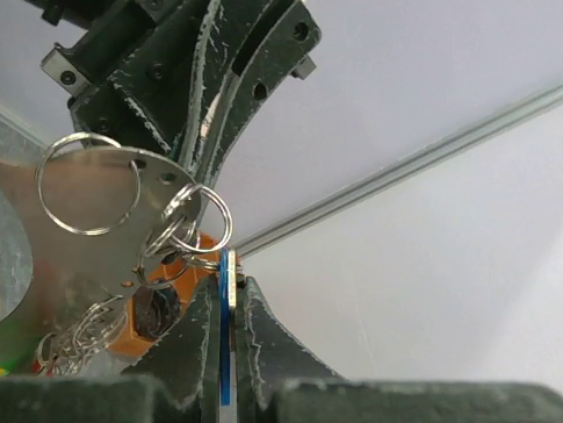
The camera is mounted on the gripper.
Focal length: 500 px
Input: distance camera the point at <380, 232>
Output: ~995mm
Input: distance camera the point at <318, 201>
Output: ~1067mm
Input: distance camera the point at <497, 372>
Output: ~786mm
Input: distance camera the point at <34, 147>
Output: ~713mm
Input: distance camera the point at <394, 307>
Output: ~912mm
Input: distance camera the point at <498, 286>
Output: ~846mm
